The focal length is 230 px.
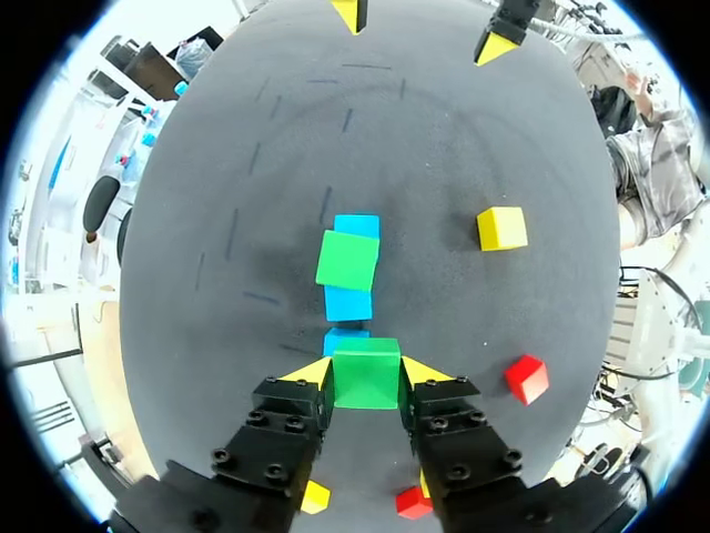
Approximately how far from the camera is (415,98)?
7.42 inches

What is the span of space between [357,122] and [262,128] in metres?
0.101

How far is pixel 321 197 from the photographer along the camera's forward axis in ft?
0.615

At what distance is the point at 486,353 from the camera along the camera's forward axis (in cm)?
17.7

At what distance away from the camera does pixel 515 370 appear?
0.167 metres

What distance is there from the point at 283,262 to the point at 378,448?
0.641 feet

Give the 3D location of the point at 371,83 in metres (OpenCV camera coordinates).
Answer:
(0.006, -0.201, 0.191)

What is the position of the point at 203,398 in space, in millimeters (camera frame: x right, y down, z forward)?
(-181, 142, 186)

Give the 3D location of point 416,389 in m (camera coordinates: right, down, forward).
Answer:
(0.018, 0.042, 0.074)

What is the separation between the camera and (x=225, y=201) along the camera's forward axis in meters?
0.191

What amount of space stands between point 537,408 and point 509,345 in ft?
0.331

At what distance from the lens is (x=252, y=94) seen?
19.7 cm

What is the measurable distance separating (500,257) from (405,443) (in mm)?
195

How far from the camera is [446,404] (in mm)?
66

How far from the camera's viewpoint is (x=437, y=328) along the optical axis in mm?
180

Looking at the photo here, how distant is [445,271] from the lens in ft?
0.596

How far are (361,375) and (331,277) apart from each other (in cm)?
5.5

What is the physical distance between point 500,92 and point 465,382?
310 mm
